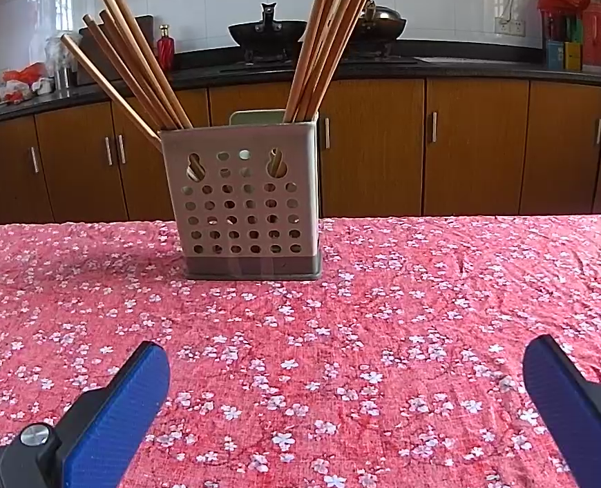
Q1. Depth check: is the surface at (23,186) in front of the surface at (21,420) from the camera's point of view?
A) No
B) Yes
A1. A) No

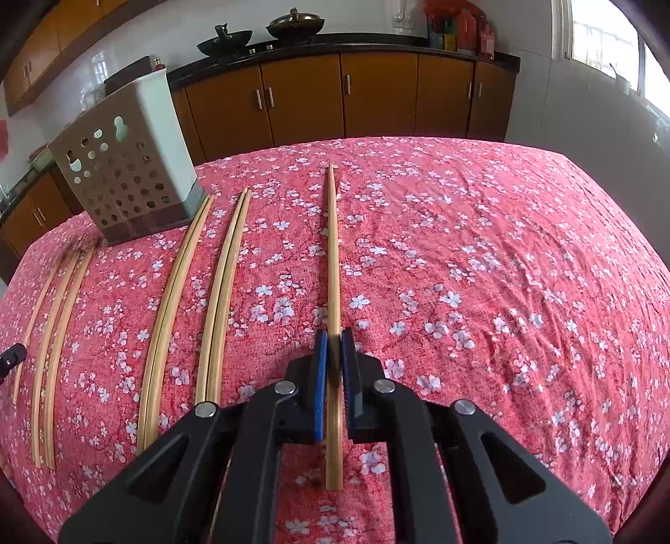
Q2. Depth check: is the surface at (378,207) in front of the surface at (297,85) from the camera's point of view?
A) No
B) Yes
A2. B) Yes

